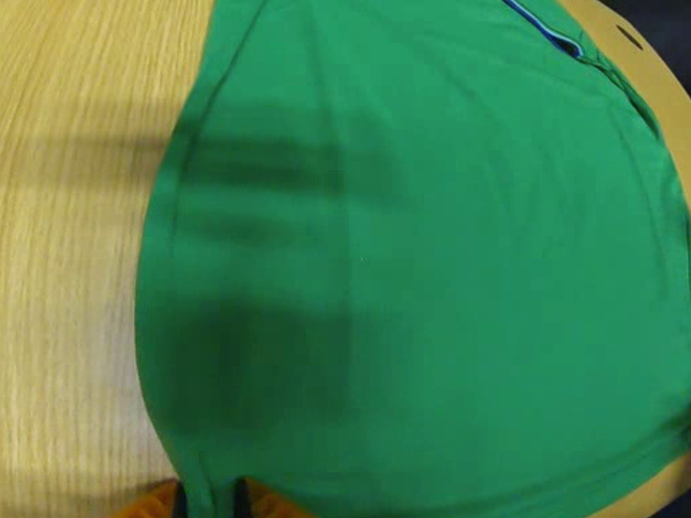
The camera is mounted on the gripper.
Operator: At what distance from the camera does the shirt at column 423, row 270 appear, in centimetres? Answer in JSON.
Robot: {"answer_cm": 17.1}
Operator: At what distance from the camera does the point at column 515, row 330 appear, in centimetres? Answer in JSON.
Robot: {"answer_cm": 18.0}
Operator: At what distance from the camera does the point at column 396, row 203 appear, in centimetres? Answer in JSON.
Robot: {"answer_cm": 17.6}
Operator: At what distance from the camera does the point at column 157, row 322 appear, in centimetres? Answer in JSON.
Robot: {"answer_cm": 13.9}
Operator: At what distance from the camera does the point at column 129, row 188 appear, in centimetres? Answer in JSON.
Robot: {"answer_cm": 14.3}
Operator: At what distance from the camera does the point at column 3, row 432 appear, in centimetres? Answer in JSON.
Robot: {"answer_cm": 10.4}
